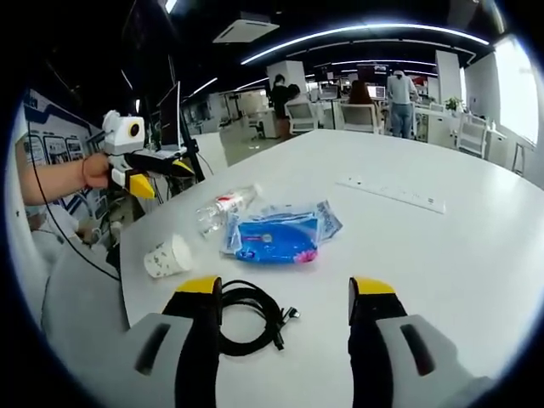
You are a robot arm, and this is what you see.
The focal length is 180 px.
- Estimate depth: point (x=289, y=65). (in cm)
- 443.9 centimeters
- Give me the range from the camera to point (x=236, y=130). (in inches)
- 187.8 inches
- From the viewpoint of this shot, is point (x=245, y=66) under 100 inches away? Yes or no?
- No
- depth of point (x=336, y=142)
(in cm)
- 77.3 centimeters
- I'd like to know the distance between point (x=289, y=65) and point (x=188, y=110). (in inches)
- 132.8 inches
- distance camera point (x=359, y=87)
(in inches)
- 63.3 inches
